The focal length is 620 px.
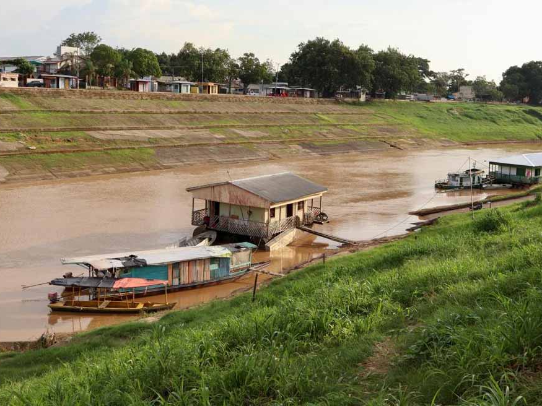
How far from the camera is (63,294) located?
21013 mm

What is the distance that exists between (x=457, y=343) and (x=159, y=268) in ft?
48.2

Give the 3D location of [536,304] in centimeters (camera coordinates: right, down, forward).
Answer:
(363, 140, 846)

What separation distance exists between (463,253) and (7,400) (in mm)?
10865

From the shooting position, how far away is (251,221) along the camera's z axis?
2815 centimetres

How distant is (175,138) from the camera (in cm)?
5955

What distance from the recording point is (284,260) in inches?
1049

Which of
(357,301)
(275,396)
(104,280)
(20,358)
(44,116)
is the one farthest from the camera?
(44,116)

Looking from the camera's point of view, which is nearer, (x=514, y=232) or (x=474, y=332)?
(x=474, y=332)

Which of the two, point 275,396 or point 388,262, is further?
point 388,262

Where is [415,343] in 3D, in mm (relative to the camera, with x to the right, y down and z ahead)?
(2033, 1968, 8678)

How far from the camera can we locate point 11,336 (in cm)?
1786

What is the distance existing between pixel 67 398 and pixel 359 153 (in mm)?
64401

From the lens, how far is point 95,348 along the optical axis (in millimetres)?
14214

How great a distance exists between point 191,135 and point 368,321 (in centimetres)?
5338

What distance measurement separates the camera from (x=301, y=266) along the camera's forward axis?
79.2 ft

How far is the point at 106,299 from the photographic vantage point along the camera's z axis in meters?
20.3

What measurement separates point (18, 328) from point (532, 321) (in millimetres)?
15299

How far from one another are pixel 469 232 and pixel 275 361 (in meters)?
12.1

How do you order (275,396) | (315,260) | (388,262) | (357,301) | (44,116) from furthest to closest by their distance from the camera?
1. (44,116)
2. (315,260)
3. (388,262)
4. (357,301)
5. (275,396)

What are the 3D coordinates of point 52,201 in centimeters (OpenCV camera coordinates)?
(-1312, -9, 3730)

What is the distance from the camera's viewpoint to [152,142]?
56.9m

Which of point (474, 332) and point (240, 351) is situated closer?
point (474, 332)
